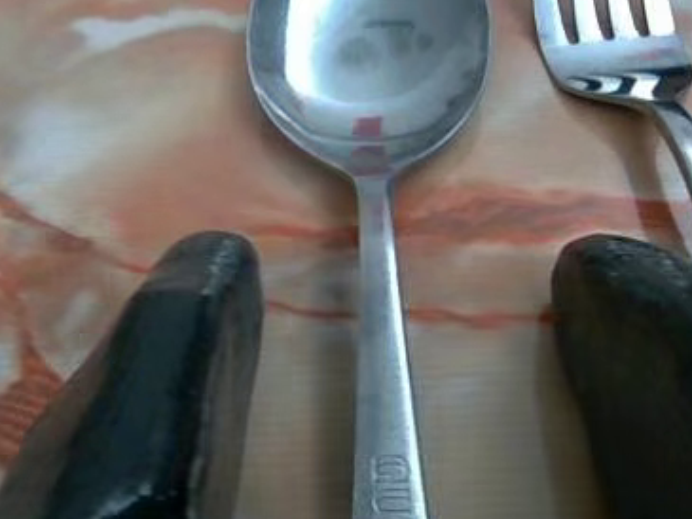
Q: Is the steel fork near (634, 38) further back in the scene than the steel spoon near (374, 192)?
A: Yes.
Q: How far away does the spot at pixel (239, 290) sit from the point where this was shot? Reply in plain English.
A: 9.7 cm or so.
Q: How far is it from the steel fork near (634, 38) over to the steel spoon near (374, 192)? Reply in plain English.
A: My estimate is 5.7 cm.
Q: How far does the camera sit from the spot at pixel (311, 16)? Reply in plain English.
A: Close to 13.7 cm.
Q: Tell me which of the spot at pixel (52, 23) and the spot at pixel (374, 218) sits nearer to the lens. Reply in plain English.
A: The spot at pixel (374, 218) is the nearer one.
